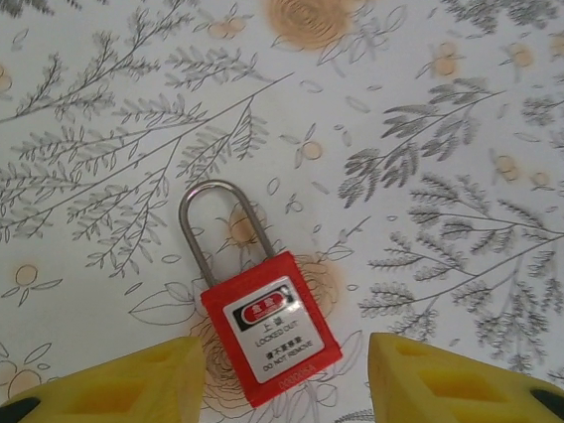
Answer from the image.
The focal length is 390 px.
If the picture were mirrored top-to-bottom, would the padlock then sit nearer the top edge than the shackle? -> yes
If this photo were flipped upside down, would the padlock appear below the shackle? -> no
